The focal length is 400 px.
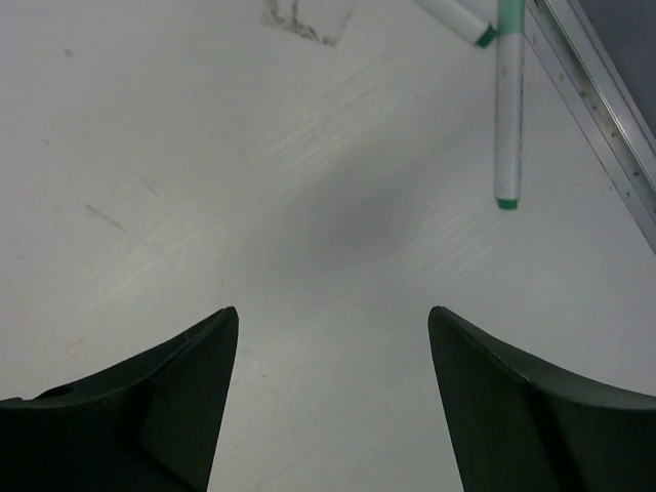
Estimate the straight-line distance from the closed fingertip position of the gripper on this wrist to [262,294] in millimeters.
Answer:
123

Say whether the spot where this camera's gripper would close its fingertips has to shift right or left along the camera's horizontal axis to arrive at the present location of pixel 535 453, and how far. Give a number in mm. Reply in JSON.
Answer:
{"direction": "right", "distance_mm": 37}

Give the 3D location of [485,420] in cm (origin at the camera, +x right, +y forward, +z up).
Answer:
(3.5, 9.5, -4.0)

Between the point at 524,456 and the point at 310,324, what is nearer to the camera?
the point at 524,456

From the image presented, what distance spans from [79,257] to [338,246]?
172 millimetres

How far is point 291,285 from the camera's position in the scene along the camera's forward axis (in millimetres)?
260

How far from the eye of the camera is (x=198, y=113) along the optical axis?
0.24 m

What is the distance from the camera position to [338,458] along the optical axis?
0.957 ft

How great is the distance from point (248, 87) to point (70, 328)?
0.674 feet

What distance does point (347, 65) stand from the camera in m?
0.23

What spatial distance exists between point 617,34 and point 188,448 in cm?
27.4

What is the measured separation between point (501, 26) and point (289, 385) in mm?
255

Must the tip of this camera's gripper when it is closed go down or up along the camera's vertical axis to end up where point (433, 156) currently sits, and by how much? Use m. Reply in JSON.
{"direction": "up", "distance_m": 0.074}

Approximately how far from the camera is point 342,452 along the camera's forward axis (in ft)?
0.95

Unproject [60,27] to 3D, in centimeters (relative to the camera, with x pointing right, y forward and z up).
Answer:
(-15.8, 22.9, 13.0)

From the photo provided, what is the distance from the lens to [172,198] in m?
0.25

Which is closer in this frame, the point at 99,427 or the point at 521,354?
the point at 99,427

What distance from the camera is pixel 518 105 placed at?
22.5 cm

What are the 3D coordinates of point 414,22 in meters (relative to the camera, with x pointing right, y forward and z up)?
(0.043, 0.217, 0.125)

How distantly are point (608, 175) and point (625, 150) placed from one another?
0.060ft

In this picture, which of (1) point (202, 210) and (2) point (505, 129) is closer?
(2) point (505, 129)

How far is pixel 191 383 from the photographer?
0.332 ft

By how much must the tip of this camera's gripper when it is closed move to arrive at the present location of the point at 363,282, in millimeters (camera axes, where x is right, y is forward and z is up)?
(19, 107, -1)

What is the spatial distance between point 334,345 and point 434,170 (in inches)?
5.08

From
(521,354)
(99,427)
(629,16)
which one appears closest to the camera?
(99,427)

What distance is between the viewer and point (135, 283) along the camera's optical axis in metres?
0.27

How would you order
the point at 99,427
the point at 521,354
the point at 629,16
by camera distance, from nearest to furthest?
the point at 99,427 → the point at 521,354 → the point at 629,16
